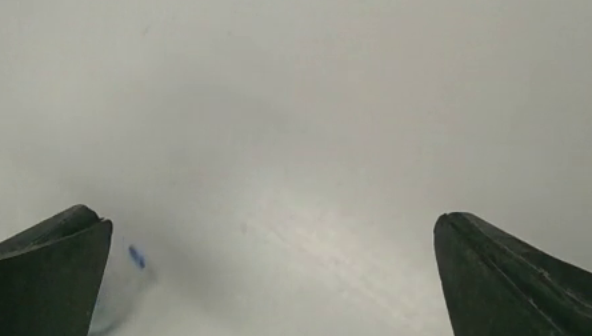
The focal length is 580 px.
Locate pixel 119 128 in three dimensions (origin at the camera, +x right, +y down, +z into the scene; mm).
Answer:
(-191, -43, 615)

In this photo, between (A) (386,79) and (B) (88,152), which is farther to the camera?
(B) (88,152)

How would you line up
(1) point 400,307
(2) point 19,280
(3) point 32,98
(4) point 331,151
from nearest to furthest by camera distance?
(2) point 19,280
(1) point 400,307
(4) point 331,151
(3) point 32,98

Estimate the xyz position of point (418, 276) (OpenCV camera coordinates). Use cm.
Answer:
(10.3, 9.2, 49.6)

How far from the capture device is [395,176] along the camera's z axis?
0.529m

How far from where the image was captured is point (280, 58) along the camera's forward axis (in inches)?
23.58

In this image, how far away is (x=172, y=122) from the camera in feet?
1.980

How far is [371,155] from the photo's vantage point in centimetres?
54.1

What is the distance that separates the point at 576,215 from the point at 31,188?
0.537 metres

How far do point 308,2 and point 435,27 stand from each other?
5.42 inches

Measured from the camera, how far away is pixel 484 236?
11.9 centimetres

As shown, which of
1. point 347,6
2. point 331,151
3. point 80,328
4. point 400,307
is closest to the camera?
point 80,328

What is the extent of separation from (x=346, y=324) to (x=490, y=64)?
274mm

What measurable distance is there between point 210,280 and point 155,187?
0.115m

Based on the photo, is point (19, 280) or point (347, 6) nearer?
point (19, 280)

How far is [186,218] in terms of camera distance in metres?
0.563

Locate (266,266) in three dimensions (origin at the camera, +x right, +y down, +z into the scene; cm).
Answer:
(-2.8, 8.9, 52.9)

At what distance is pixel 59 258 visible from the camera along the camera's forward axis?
116 mm

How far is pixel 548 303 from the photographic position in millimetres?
90

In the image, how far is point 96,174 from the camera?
23.77 inches

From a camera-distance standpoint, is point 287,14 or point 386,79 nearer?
point 386,79

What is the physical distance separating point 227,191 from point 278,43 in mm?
167

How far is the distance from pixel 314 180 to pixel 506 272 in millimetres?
441
